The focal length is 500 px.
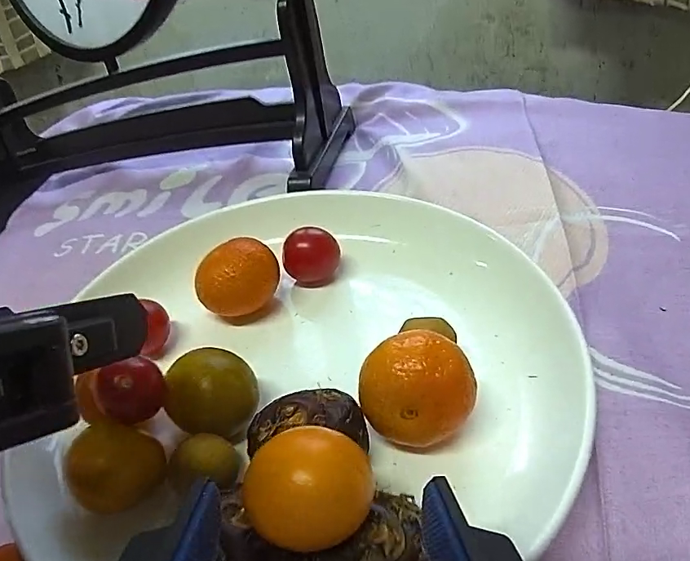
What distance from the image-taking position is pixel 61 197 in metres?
0.44

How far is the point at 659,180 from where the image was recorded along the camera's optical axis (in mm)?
310

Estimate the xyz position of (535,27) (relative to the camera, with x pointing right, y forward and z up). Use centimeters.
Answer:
(35.9, 82.4, 49.3)

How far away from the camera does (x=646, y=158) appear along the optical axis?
1.101 feet

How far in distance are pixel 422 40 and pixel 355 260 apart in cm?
78.5

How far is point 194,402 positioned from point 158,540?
0.325ft

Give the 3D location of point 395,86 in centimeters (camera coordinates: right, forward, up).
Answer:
(5.2, 48.5, 19.8)

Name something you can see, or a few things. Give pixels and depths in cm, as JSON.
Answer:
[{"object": "smooth orange round fruit", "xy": [308, 488], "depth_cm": 12.8}]

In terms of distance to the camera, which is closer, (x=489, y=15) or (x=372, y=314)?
(x=372, y=314)

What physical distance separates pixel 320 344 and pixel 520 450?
0.11 metres

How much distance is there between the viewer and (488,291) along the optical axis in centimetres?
23.9

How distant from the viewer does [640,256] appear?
0.26 metres

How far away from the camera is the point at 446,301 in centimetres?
25.0

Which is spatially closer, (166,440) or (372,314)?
(166,440)

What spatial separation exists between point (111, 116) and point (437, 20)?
63.0cm

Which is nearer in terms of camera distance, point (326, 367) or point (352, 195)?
point (326, 367)

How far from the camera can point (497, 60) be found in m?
0.89

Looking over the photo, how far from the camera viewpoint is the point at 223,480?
0.548 feet
